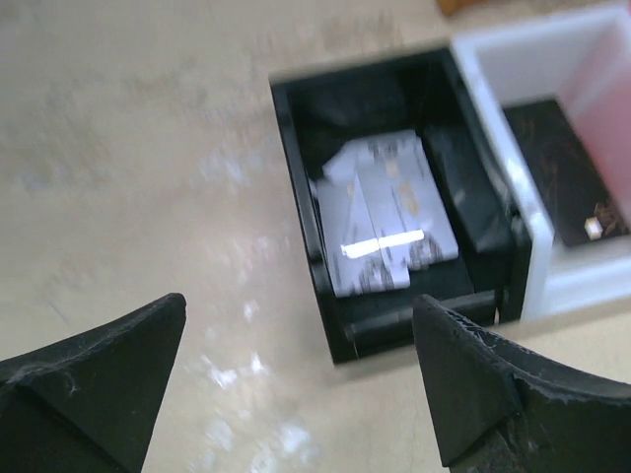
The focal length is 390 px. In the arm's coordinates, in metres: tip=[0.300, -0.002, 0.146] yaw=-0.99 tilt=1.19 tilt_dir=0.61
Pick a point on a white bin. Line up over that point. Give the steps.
White bin: at (520, 63)
Going straight down, the gripper lands at: (320, 340)
Error right in the image ≈ 0.145 m
Error up in the image ≈ 0.179 m
Image right, in the arm's axes = (cos(yaw), sin(yaw)) = (cos(-0.99), sin(-0.99)) = (0.549, -0.836)
Image up, in the arm's axes = (-sin(yaw), cos(yaw)) = (0.836, 0.549)
Move = error right × image right + error up × image up = 0.145 × (0.549, -0.836) + 0.179 × (0.836, 0.549) = (0.229, -0.023) m
New position = tip + move = (0.300, -0.002) + (0.229, -0.023) = (0.529, -0.025) m
Length of the move = √(0.229² + (-0.023)²) = 0.230 m
Lined up already (within 0.02 m)? 0.230 ≥ 0.02, so no
